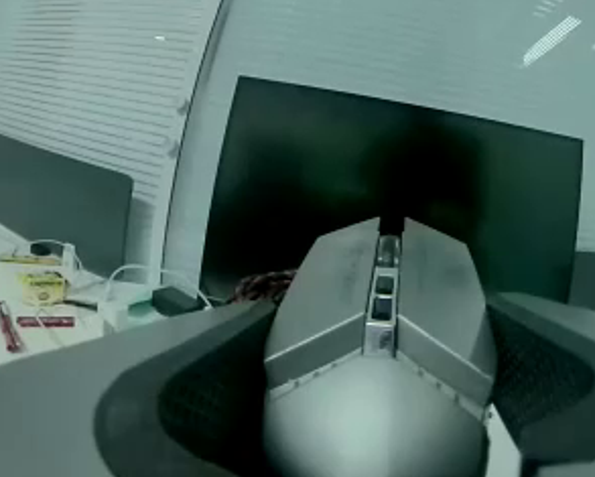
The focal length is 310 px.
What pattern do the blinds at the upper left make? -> Thin horizontal stripes
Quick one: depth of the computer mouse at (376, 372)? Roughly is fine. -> 3 inches.
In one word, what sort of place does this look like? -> Office
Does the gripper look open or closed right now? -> It looks open
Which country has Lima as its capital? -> Lima is the capital of Peru.
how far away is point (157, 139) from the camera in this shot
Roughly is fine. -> 26 inches.
